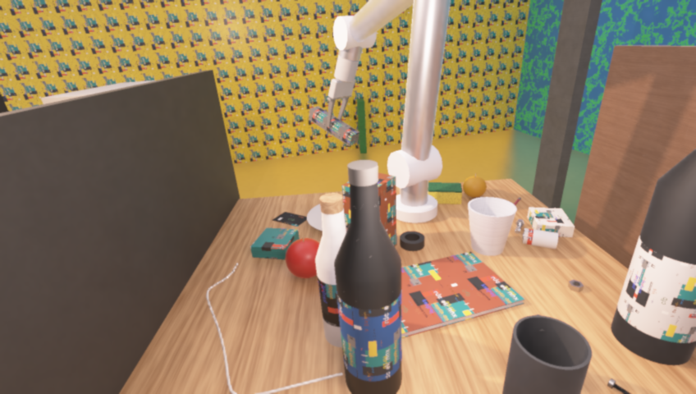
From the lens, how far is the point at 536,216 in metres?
0.780

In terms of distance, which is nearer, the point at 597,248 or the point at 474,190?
the point at 597,248

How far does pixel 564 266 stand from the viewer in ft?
2.145

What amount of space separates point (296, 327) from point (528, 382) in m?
0.334

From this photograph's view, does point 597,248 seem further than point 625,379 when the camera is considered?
Yes

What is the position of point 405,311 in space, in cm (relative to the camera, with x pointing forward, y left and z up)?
(56.0, -9.4, -18.5)

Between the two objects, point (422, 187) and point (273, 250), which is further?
point (422, 187)

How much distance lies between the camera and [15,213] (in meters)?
0.341

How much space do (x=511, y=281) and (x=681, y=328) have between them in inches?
8.99

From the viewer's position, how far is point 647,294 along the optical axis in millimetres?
439

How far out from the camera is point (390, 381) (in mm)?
423

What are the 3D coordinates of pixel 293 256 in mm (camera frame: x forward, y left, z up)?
(639, 101, -110)

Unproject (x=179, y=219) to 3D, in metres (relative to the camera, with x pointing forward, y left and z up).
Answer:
(0.671, 0.327, -0.044)

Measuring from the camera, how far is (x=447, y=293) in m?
0.592

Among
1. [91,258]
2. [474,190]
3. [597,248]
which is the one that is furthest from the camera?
[474,190]

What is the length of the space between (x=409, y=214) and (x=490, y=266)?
0.226 metres

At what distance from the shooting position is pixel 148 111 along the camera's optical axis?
0.593 metres

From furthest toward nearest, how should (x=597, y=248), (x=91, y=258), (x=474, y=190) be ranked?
(x=474, y=190)
(x=597, y=248)
(x=91, y=258)

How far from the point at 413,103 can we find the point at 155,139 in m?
0.503

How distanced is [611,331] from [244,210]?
83.9 centimetres

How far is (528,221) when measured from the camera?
81.6cm

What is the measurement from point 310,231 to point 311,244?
188mm

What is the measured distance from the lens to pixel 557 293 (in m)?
0.589
